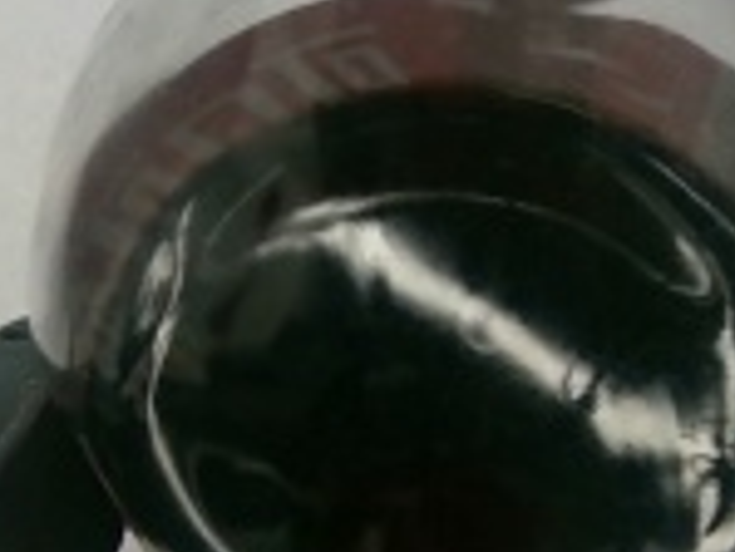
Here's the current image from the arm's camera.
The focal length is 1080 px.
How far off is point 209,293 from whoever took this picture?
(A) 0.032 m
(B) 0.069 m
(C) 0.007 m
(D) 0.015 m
(B) 0.069 m
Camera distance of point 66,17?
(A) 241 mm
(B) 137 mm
(A) 241 mm
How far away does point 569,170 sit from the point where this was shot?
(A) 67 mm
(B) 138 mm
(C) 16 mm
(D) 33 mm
(A) 67 mm
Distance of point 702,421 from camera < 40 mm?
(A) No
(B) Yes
(A) No
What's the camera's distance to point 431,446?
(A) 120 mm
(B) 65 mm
(B) 65 mm
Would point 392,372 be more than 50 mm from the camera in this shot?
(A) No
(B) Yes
(B) Yes
